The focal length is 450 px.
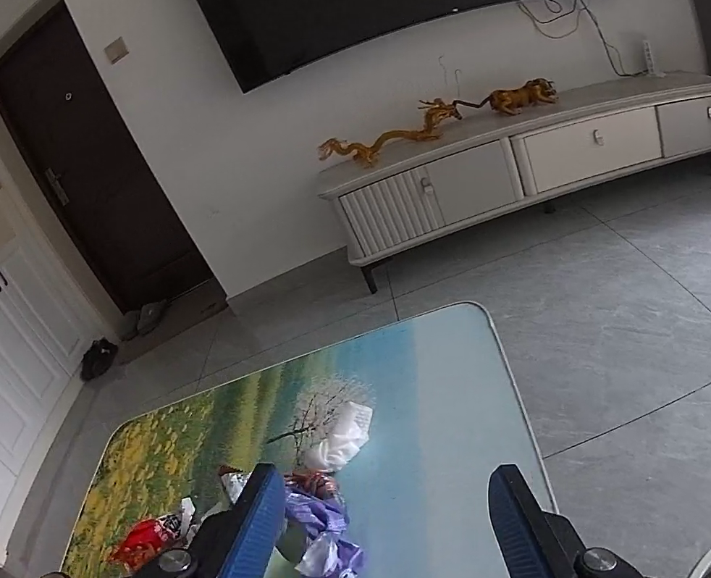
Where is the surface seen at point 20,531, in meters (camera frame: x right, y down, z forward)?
(-1.510, 0.961, 1.319)

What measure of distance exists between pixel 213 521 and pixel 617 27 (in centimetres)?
205.7

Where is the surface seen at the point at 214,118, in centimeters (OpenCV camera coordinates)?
(-52.9, -65.5, 154.0)

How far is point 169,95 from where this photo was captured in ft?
4.897

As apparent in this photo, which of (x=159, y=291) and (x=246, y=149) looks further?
(x=159, y=291)

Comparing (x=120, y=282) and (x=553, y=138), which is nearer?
(x=553, y=138)

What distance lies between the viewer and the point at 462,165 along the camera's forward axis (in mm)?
1385

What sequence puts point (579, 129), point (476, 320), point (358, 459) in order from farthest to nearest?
point (579, 129) → point (476, 320) → point (358, 459)

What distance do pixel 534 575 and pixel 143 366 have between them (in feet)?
7.341

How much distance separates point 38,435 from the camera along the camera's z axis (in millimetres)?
1729

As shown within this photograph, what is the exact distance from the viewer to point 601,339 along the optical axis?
96.9 centimetres

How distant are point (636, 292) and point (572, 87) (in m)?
0.966

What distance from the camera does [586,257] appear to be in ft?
4.154

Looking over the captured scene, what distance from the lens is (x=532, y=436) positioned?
32.1 cm

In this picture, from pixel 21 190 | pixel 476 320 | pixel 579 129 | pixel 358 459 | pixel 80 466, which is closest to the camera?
pixel 358 459

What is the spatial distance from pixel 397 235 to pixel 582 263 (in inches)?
24.03

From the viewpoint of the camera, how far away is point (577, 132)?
4.348 feet

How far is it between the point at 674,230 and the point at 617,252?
25.3 cm

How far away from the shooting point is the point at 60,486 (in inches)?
58.32

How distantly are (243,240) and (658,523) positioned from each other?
1.687 meters

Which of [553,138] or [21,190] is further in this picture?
[21,190]

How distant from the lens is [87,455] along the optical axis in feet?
5.138

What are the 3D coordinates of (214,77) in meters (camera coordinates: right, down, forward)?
(-0.522, -0.796, 1.465)
